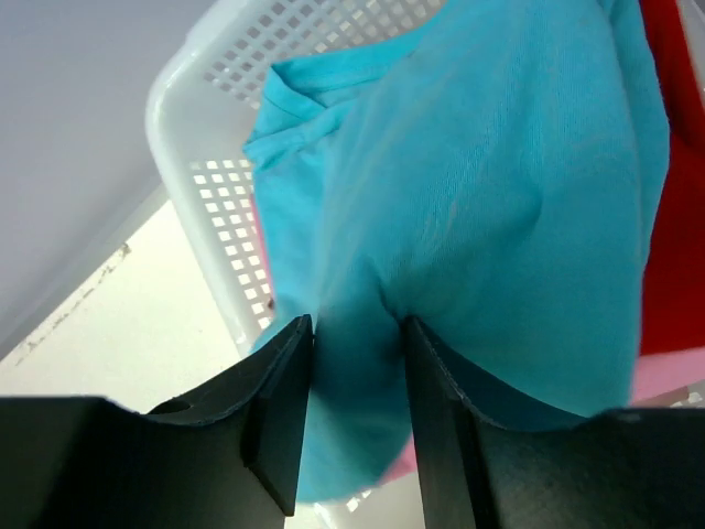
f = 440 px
Input: Is it true that the part of the teal cloth at (461, 173) is anywhere but the left half of the image?
A. no
B. yes
Output: B
Input: Suppose the white slotted basket at (204, 98) gets bumped rightward in the photo. Does that move it toward the centre?
A. no
B. yes
Output: B
